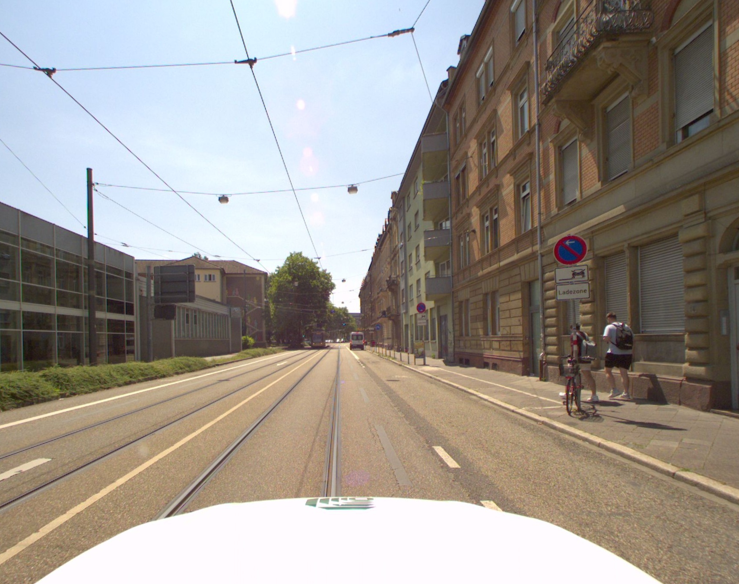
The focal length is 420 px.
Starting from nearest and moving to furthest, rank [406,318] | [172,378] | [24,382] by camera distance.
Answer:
[24,382] → [172,378] → [406,318]

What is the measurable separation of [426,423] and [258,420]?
3133 millimetres

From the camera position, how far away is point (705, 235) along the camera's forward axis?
8187 mm

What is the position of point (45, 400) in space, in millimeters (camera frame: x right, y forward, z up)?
(-8957, 10572, -2920)

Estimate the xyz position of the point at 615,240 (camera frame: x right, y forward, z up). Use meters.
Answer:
(5.74, 10.65, 1.14)

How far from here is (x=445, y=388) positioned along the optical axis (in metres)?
13.1

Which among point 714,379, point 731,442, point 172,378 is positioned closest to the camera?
point 731,442

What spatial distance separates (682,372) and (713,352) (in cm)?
73

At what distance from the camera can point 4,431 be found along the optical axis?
660cm

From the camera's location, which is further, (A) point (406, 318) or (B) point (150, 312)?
(A) point (406, 318)

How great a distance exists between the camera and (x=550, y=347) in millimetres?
13449

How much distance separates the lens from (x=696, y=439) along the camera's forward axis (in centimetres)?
595

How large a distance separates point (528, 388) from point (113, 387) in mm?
13658

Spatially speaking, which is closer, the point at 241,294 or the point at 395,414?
the point at 395,414

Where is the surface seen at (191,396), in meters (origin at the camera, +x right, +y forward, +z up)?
(-5.02, 11.08, -2.89)

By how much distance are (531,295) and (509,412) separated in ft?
25.2

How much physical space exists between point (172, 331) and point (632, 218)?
31223 mm

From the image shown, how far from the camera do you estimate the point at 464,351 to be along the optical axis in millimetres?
22404

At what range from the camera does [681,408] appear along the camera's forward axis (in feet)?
26.6

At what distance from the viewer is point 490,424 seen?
24.5 feet

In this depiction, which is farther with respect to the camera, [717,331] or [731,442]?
[717,331]

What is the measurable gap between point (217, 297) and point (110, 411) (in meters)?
64.7

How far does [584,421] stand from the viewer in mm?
7285
